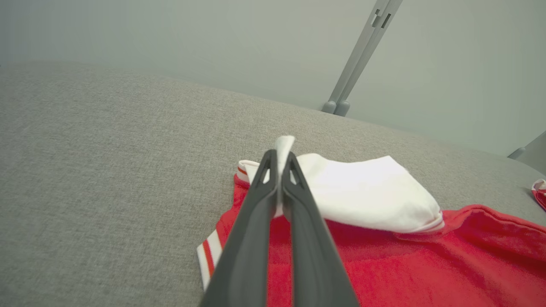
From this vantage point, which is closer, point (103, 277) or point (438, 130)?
point (103, 277)

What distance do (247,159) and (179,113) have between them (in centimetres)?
9.4

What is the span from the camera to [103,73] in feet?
0.817

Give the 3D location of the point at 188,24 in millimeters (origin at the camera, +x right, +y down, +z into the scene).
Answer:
(-197, -300, 463)

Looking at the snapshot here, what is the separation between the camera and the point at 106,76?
245 mm

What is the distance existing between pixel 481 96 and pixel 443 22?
0.331 meters

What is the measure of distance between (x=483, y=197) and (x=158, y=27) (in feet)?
2.217

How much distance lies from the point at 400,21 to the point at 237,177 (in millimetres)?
579

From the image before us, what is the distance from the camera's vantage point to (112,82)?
238 millimetres

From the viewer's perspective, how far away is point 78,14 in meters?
0.432

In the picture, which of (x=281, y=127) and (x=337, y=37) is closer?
(x=281, y=127)

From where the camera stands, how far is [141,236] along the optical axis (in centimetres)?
13.1

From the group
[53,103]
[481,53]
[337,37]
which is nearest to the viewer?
[53,103]

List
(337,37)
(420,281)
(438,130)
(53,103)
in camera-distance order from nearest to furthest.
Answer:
(420,281), (53,103), (337,37), (438,130)

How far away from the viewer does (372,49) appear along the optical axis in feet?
1.752

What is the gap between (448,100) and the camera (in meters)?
0.655

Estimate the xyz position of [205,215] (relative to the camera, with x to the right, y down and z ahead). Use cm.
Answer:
(-4.9, 4.4, 15.1)

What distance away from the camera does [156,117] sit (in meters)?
0.209

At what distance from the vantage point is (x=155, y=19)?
17.77 inches

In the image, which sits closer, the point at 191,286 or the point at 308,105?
the point at 191,286

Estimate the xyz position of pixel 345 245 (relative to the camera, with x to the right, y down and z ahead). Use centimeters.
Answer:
(5.7, 7.3, 16.7)

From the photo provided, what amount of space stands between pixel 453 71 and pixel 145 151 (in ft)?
2.606

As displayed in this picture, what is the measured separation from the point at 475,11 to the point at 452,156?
17.38 inches
